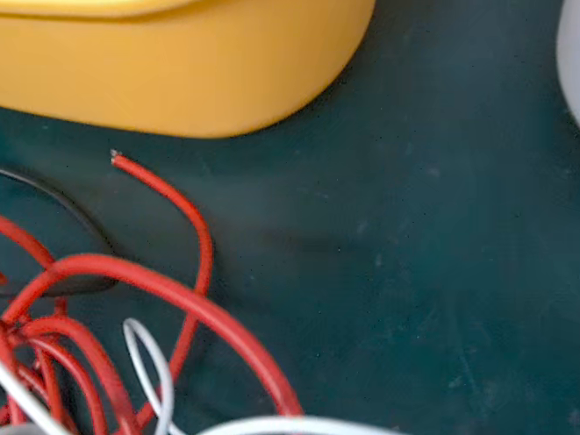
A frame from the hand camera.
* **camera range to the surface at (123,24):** 12.0 cm
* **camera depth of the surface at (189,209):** 16.1 cm
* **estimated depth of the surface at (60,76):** 14.7 cm
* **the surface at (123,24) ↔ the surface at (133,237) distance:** 6.0 cm
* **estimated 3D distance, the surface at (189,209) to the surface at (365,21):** 6.2 cm
